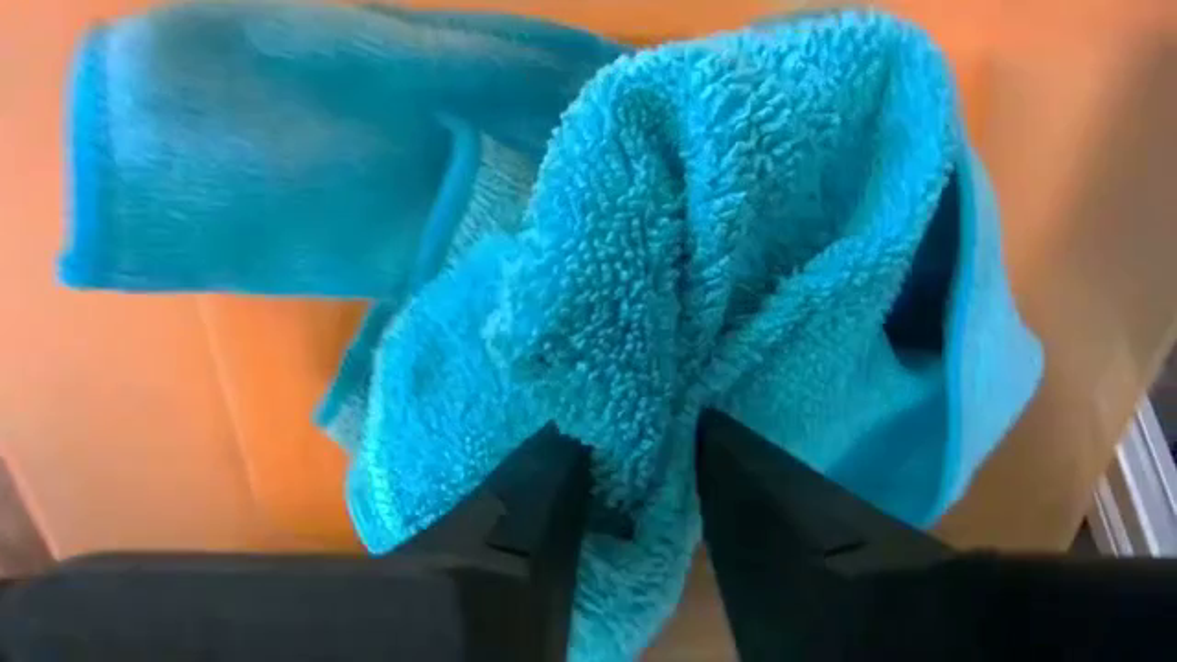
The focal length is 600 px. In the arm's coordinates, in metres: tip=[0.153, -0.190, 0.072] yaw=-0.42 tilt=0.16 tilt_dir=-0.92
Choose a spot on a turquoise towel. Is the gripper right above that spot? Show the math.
Turquoise towel: pixel (635, 433)
Going straight down, the gripper lands at: (647, 440)
Error right in the picture ≈ -0.005 m
Error up in the picture ≈ 0.010 m
Picture right, in the arm's axes = (cos(yaw), sin(yaw)) = (cos(-0.42), sin(-0.42)) = (0.913, -0.408)
Picture up, in the arm's axes = (-sin(yaw), cos(yaw)) = (0.408, 0.913)
Move = error right · picture right + error up · picture up = -0.005 · (0.913, -0.408) + 0.010 · (0.408, 0.913) = (0.000, 0.011) m
New position = tip + move = (0.153, -0.190) + (0.000, 0.011) = (0.153, -0.179) m
Length of the move = √(0.000² + 0.011²) = 0.011 m
Lined up (within 0.02 m)? 0.011 < 0.02, so yes
